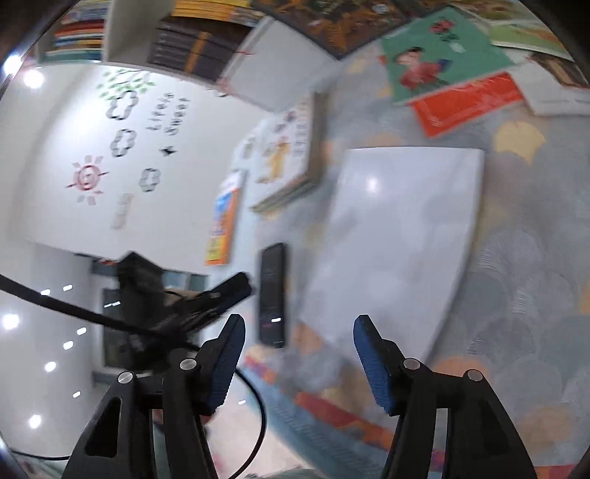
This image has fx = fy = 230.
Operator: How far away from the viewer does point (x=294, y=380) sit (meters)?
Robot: About 0.290 meters.
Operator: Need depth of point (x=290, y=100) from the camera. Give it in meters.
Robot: About 0.497 meters.
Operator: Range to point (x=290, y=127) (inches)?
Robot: About 14.9 inches.
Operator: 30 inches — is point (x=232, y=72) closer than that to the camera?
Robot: Yes.
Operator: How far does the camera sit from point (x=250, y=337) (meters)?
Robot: About 0.411 meters.
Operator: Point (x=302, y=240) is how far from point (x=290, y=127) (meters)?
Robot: About 0.227 meters.
